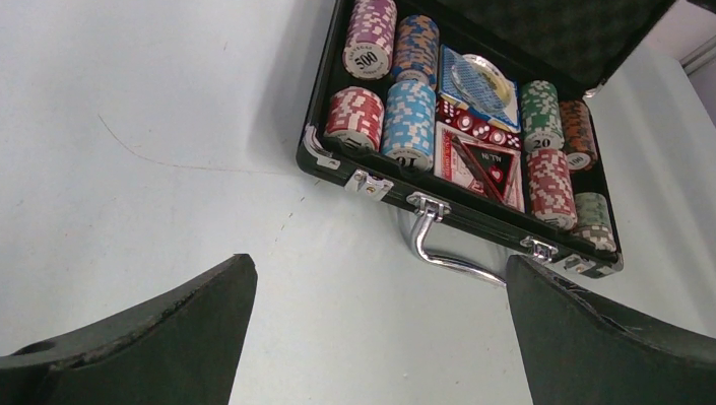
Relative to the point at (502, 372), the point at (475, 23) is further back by 122 mm.
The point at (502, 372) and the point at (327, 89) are 243 mm apart.
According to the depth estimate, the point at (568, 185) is 364 mm from the camera.
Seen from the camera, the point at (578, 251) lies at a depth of 345 mm.
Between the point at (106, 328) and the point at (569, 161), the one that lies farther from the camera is the point at (569, 161).
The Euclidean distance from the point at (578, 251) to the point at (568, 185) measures 58 mm.
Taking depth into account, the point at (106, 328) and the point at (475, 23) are 429 mm apart.
